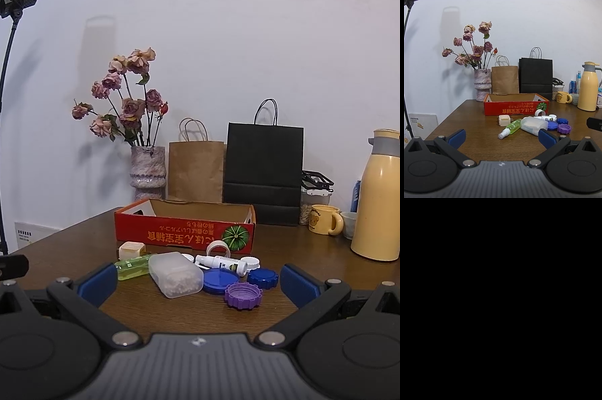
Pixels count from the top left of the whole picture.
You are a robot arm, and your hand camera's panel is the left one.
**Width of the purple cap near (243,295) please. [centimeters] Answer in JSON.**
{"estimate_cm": 5}

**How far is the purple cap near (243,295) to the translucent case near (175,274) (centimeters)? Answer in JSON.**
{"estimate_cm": 10}

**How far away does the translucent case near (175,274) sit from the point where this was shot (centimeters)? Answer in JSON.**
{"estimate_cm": 35}

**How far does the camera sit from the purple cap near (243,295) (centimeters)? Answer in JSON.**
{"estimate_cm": 33}

